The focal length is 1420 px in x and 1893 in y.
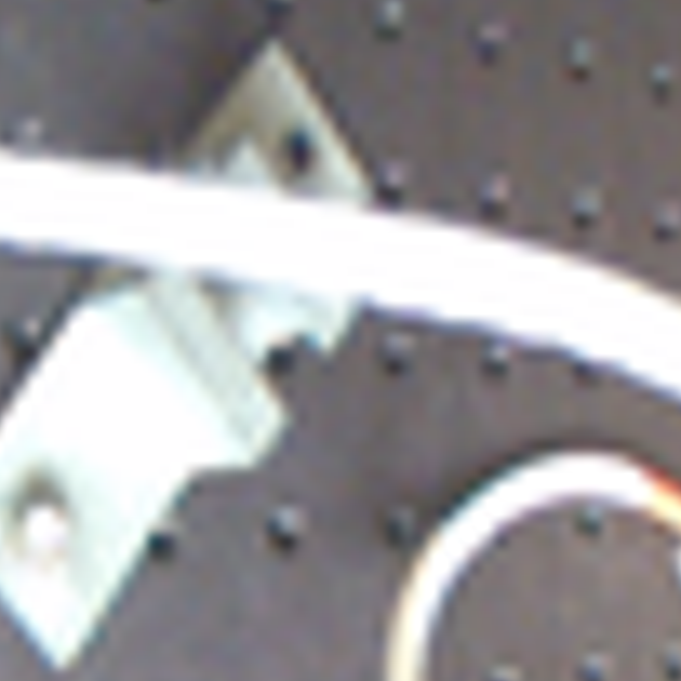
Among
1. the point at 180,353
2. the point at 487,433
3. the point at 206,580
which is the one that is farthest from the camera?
the point at 487,433

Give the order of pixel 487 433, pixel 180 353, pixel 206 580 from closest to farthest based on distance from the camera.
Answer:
pixel 180 353 < pixel 206 580 < pixel 487 433

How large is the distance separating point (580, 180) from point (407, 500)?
0.227 feet

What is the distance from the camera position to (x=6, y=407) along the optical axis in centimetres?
23.2

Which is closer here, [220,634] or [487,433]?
[220,634]

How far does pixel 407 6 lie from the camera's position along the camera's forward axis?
28.1 centimetres

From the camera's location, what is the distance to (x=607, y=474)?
0.288m

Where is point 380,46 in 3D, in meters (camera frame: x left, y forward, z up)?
(-0.008, 0.277, 0.043)

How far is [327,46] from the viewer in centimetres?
27.0

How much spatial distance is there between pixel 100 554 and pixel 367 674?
0.191 ft

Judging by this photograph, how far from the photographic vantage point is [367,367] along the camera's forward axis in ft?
0.889

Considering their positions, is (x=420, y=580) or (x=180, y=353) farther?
(x=420, y=580)

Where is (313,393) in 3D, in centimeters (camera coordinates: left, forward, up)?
(0.5, 26.4, -0.7)

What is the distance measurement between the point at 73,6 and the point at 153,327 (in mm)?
51

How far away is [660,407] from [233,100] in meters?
0.115

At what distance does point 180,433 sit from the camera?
0.239 meters

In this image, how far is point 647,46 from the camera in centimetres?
31.7

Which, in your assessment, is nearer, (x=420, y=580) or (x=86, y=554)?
(x=86, y=554)

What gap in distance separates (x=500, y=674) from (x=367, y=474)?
46 mm

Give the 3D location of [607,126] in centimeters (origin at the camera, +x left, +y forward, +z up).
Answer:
(-5.8, 30.8, 3.6)

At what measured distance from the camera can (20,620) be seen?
23.1 cm

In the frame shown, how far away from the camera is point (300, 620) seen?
25.9 centimetres
